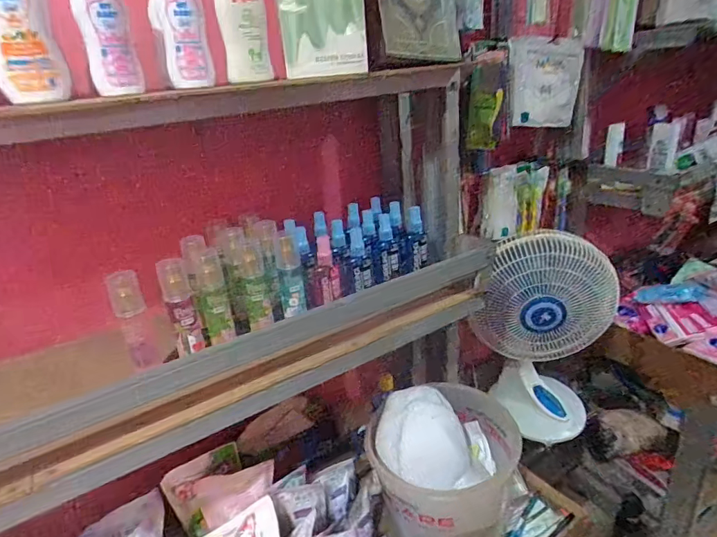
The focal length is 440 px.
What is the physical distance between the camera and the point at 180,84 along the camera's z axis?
1.668ft

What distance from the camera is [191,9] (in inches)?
19.02

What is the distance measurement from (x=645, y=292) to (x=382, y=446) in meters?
0.992

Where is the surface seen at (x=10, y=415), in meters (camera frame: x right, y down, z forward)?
(-0.519, 0.219, 0.658)

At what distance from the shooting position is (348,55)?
56.4 cm

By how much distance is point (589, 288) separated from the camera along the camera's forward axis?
0.970 metres

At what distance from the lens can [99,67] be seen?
45.8 centimetres

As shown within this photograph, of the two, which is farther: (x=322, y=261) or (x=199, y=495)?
(x=199, y=495)

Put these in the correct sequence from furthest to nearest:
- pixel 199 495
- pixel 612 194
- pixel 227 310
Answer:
pixel 612 194, pixel 199 495, pixel 227 310

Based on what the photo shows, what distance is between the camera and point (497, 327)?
1.072 meters

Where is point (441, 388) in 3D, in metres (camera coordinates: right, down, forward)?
(0.168, 0.241, 0.887)

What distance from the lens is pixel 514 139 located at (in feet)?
3.308

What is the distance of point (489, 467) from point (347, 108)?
0.717 metres

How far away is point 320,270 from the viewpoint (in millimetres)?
678

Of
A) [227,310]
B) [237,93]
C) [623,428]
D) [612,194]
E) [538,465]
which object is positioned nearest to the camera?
[237,93]

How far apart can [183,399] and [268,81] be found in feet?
1.387

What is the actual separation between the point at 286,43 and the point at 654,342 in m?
1.239

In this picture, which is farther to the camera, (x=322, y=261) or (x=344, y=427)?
(x=344, y=427)

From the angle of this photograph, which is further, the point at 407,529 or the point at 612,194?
the point at 612,194

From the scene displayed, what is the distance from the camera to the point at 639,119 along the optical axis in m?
1.164

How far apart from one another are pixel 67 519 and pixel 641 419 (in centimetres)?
161.9

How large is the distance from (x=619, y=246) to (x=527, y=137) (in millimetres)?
628

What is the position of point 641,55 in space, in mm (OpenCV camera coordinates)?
(698, -527, 1090)
